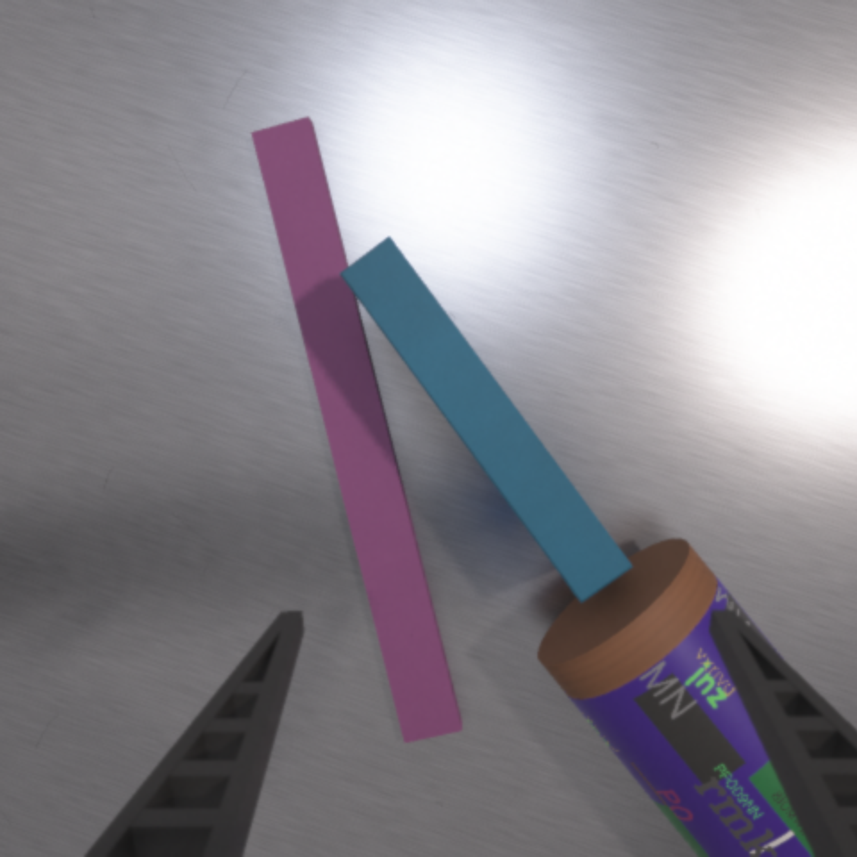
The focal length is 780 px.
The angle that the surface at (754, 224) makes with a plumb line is 90 deg.
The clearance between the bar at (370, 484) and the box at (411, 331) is 0.5 cm.
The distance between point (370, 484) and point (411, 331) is 8.0 cm.
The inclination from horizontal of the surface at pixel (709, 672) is 20 deg.
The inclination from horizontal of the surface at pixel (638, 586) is 90 deg.
